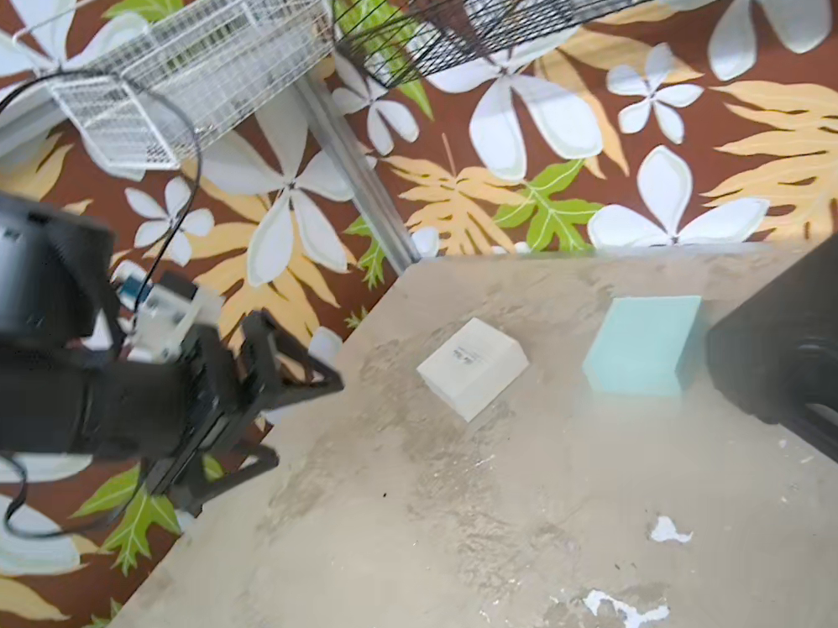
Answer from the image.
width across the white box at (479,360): 9.6 cm
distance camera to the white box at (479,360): 61.8 cm
